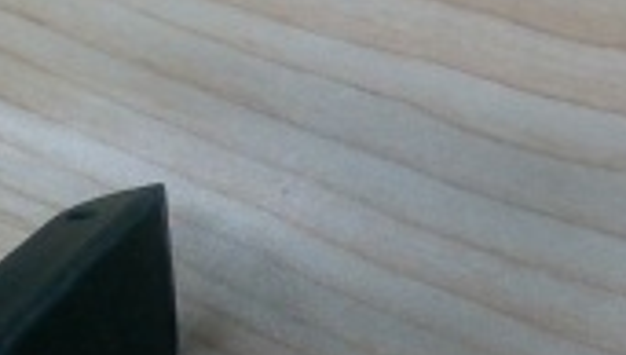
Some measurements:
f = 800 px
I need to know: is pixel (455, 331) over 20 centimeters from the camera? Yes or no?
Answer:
No
